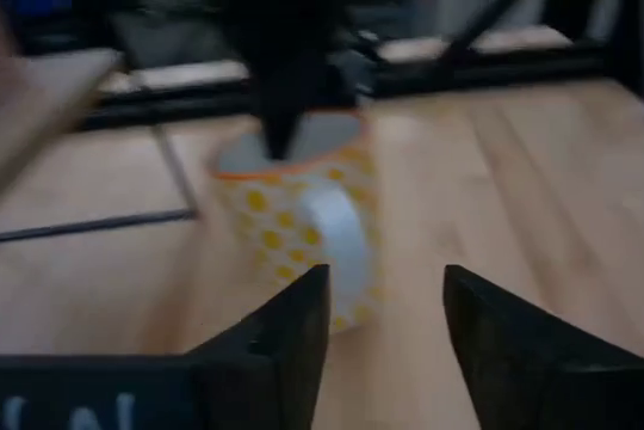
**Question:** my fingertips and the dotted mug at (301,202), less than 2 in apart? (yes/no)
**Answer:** no

